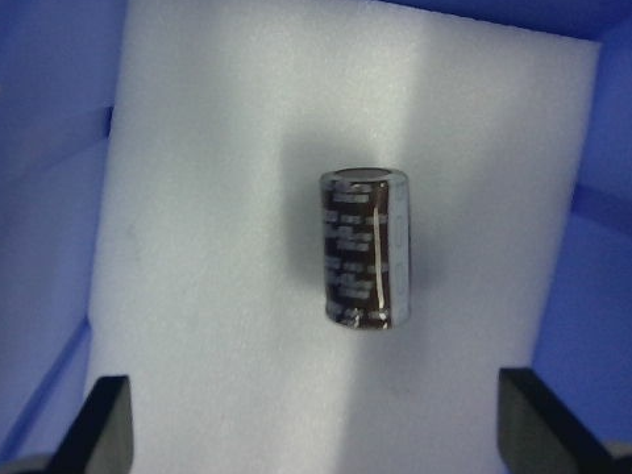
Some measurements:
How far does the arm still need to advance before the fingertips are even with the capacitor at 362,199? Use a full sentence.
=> Counting only the direction the gripper points, the capacitor at 362,199 is ahead of the jaw tips by 5.8 cm.
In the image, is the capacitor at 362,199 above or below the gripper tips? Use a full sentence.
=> In the image, the capacitor at 362,199 is above the gripper tips.
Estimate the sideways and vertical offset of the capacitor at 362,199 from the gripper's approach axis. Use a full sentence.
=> Aligning the claw with the capacitor at 362,199 in gripper coordinates takes 2.2 cm to the right and 4.0 cm up.
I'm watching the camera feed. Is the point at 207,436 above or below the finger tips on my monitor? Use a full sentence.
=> The point at 207,436 appears below the finger tips in the photo.
